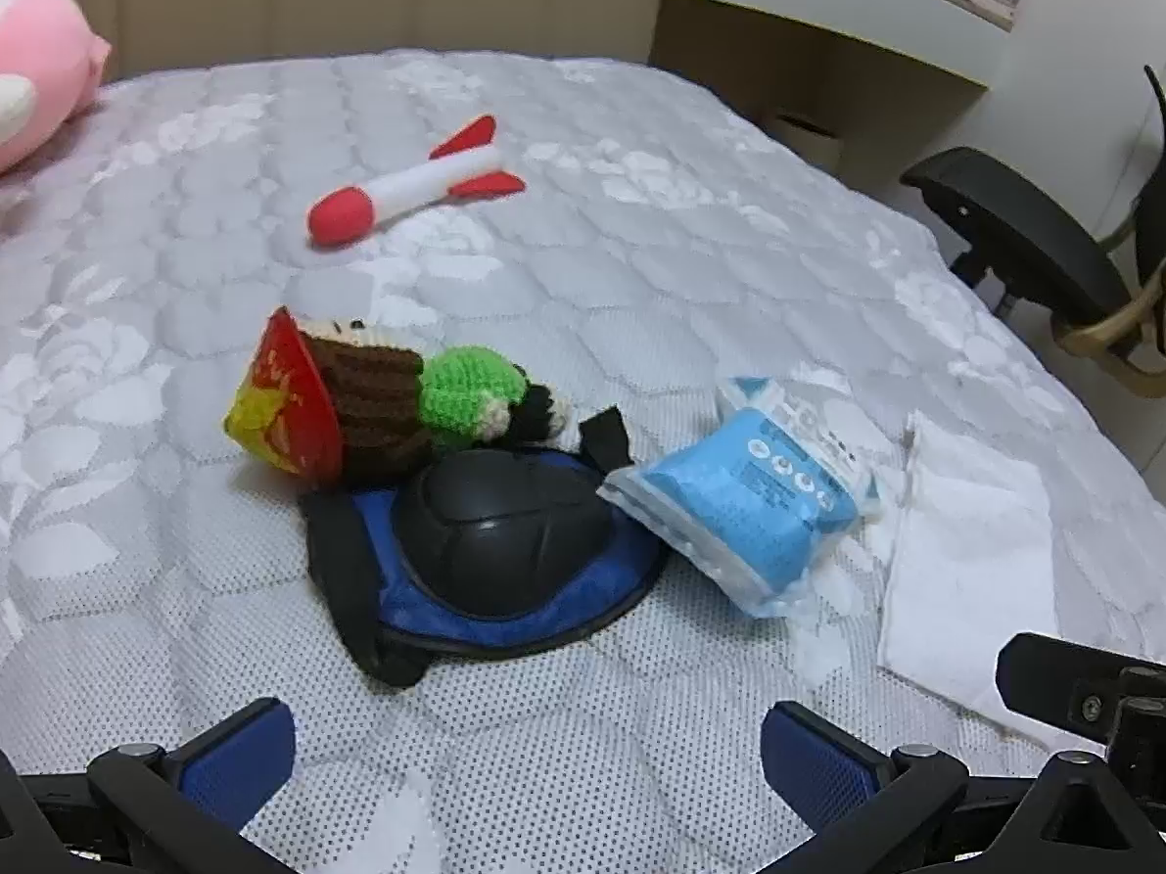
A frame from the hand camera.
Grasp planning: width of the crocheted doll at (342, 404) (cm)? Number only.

5

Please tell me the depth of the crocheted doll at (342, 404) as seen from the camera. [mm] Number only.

250

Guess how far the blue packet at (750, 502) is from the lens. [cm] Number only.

25

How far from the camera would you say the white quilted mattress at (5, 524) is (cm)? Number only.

25

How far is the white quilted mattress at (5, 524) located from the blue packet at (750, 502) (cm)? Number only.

29

